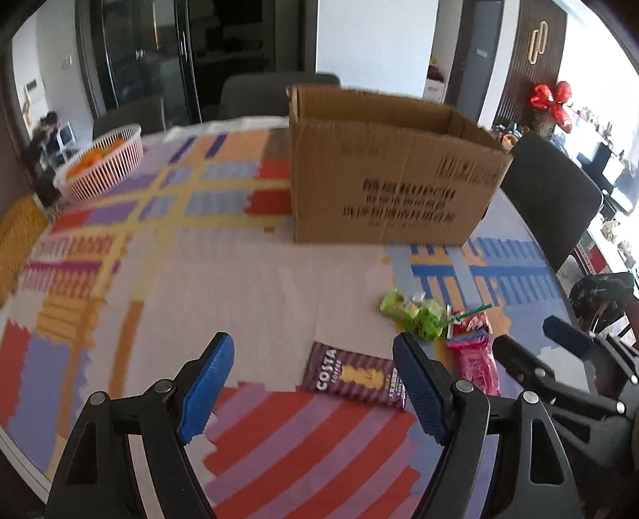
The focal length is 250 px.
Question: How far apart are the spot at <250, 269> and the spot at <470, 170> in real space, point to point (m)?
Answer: Approx. 0.257 meters.

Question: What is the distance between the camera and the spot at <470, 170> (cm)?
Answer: Approx. 21.0 centimeters.

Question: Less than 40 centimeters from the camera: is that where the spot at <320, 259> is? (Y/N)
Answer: Y.

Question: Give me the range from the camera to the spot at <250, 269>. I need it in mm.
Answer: Approx. 272 millimeters.

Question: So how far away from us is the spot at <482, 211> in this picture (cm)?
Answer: Approx. 25.4 centimeters.

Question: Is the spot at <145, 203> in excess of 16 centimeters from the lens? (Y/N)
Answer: Y.

